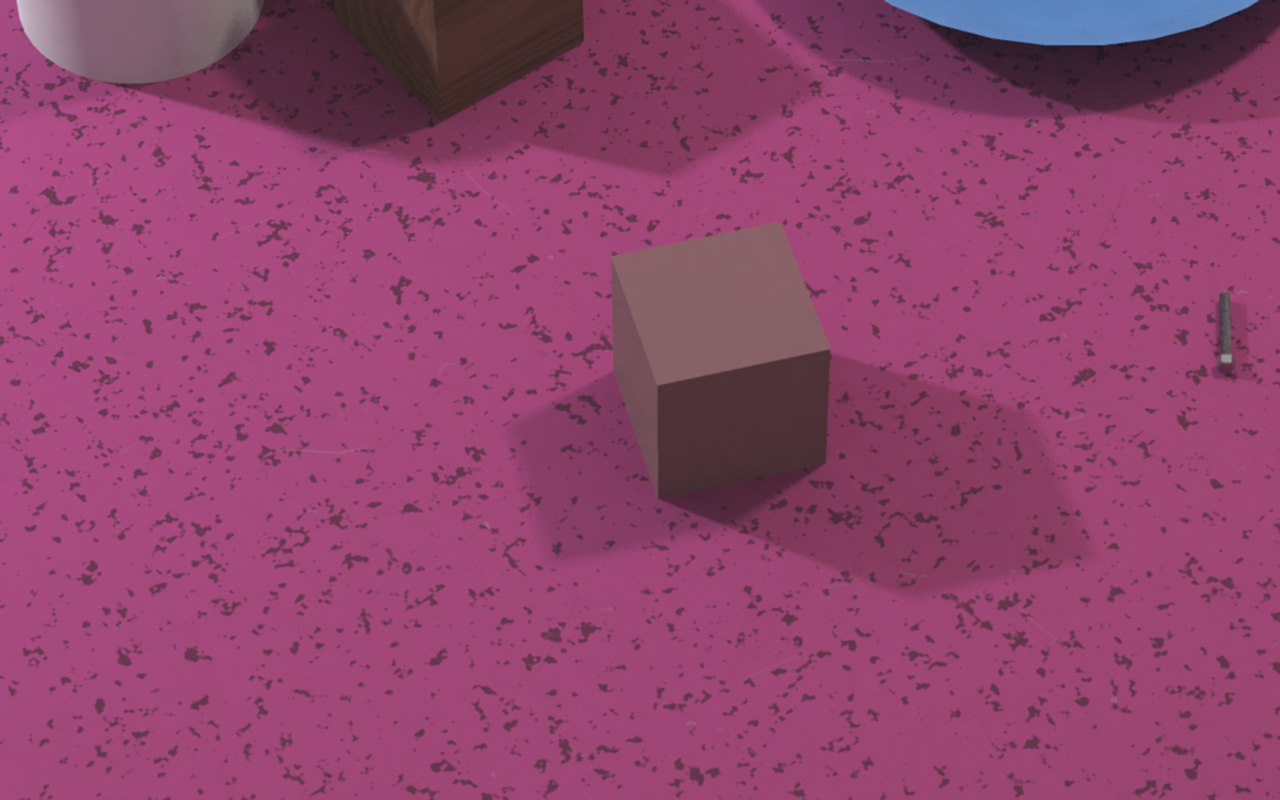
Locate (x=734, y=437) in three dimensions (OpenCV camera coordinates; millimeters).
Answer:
(25, 10, 1146)

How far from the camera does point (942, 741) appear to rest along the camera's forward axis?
3.624ft

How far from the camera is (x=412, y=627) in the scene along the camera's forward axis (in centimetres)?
113.0

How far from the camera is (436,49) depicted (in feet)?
4.019

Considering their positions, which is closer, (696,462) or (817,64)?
(696,462)

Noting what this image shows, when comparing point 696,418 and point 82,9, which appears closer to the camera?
point 696,418

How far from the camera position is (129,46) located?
1.247 metres

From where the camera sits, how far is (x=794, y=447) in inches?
45.50

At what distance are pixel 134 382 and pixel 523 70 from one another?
157 mm

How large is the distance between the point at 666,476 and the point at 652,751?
3.31 inches

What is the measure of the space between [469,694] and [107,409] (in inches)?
5.53

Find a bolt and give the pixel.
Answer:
[1225,356]

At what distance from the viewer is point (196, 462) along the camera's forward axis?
45.92 inches

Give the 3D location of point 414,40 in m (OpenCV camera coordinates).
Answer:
(-0.065, -0.103, 1.234)

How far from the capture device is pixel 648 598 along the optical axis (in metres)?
1.135

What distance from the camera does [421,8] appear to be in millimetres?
1219

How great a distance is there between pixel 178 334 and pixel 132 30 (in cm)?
10.1
